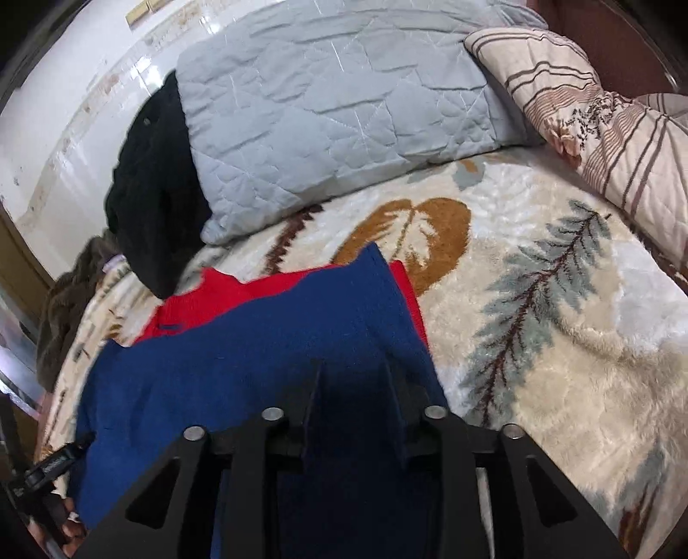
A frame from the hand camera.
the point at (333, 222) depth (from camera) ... 26.5 cm
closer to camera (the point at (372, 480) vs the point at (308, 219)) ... the point at (372, 480)
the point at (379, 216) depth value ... 24.3 cm
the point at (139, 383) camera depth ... 16.1 cm
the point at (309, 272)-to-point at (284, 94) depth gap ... 3.6 cm
